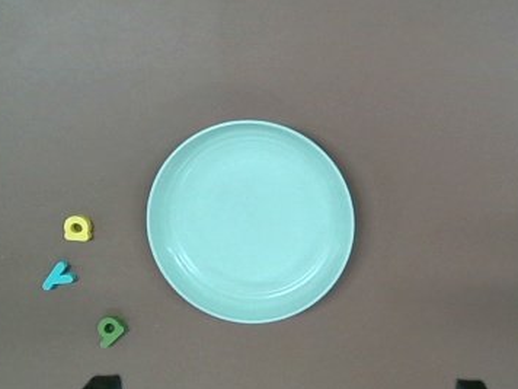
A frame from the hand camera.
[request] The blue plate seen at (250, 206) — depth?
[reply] 21.8 inches
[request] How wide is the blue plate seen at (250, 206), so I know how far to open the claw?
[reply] 7.8 inches
